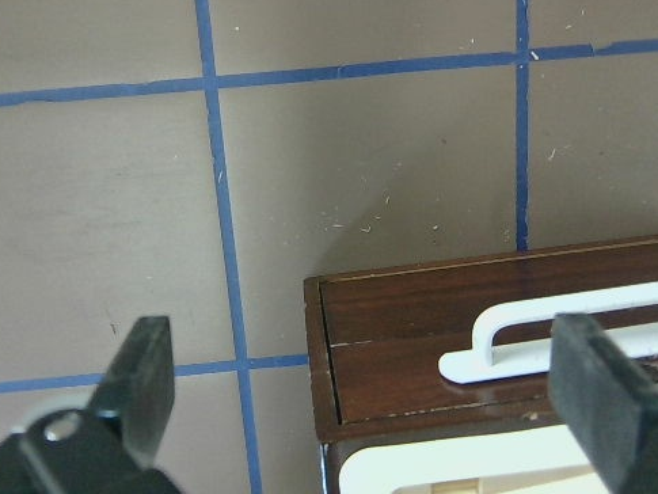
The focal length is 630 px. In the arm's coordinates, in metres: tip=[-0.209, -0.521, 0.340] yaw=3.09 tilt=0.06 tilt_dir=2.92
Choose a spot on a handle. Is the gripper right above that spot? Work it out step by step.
Handle: at (485, 361)
Spot straight below the gripper: (313, 123)
Offset right in the image ≈ 0.086 m
Offset up in the image ≈ -0.109 m
Image right, in the arm's axes = (cos(yaw), sin(yaw)) = (cos(3.09), sin(3.09)) = (-0.999, 0.052)
Image up, in the arm's axes = (-sin(yaw), cos(yaw)) = (-0.052, -0.999)
Move = offset right × image right + offset up × image up = 0.086 × (-0.999, 0.052) + (-0.109) × (-0.052, -0.999) = (-0.080, 0.113) m
Target = tip + move = (-0.209, -0.521) + (-0.080, 0.113) = (-0.289, -0.408) m
Length of the move = √((-0.080)² + 0.113²) = 0.138 m
Lined up (within 0.02 m)? 0.138 ≥ 0.02, so no
